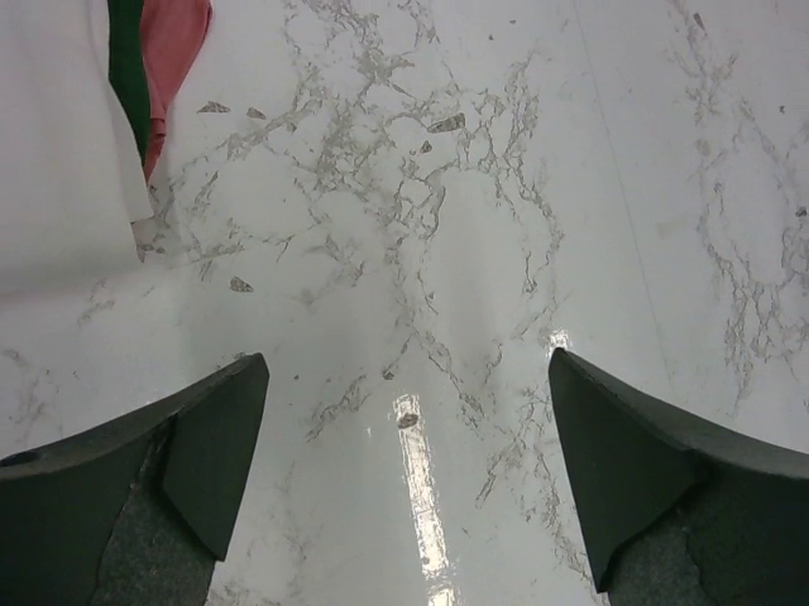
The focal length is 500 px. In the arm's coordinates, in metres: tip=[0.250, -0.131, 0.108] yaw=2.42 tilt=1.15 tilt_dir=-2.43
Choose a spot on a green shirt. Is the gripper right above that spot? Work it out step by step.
Green shirt: at (127, 63)
Going straight down, the gripper lands at: (347, 390)
Gap right in the picture ≈ -0.108 m
Gap up in the picture ≈ 0.138 m
Picture right, in the arm's axes = (cos(yaw), sin(yaw)) = (cos(2.42), sin(2.42)) = (-0.751, 0.661)
Picture up, in the arm's axes = (-sin(yaw), cos(yaw)) = (-0.661, -0.751)
Move = gap right × picture right + gap up × picture up = -0.108 × (-0.751, 0.661) + 0.138 × (-0.661, -0.751) = (-0.010, -0.175) m
Target = tip + move = (0.250, -0.131) + (-0.010, -0.175) = (0.240, -0.306) m
Distance to move = √((-0.010)² + (-0.175)²) = 0.175 m
Lined up (within 0.02 m)? 0.175 ≥ 0.02, so no
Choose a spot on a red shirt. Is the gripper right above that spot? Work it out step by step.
Red shirt: at (177, 38)
Going straight down, the gripper lands at: (347, 390)
Gap right in the picture ≈ -0.092 m
Gap up in the picture ≈ 0.165 m
Picture right, in the arm's axes = (cos(yaw), sin(yaw)) = (cos(2.42), sin(2.42)) = (-0.751, 0.661)
Picture up, in the arm's axes = (-sin(yaw), cos(yaw)) = (-0.661, -0.751)
Move = gap right × picture right + gap up × picture up = -0.092 × (-0.751, 0.661) + 0.165 × (-0.661, -0.751) = (-0.040, -0.185) m
Target = tip + move = (0.250, -0.131) + (-0.040, -0.185) = (0.210, -0.316) m
Distance to move = √((-0.040)² + (-0.185)²) = 0.189 m
Lined up (within 0.02 m)? 0.189 ≥ 0.02, so no
